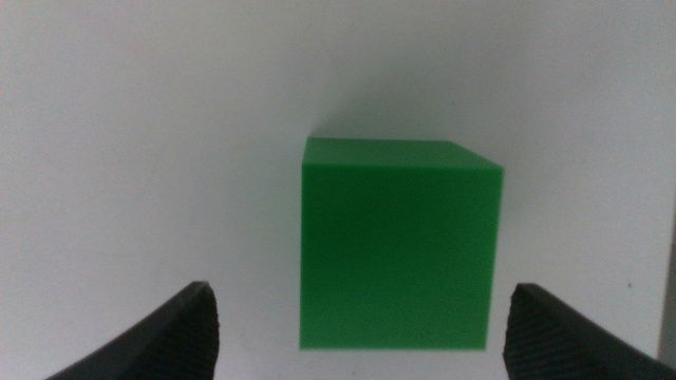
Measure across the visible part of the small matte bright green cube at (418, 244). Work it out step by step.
True span ~ 4.8 cm
Edge pixels: (301, 243), (496, 245)
Span in the image = sqrt((496 - 301)**2 + (245 - 243)**2) = 195 px
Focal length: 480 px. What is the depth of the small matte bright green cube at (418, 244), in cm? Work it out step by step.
Depth = focal length * true span / span in the image = 480 * 4.8 / 195 = 11.8 cm
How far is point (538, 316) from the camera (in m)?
0.103
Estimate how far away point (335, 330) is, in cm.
12.0
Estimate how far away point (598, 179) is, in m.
0.164
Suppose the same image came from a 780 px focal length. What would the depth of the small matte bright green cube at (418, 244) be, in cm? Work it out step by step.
Depth = focal length * true span / span in the image = 780 * 4.8 / 195 = 19.2 cm
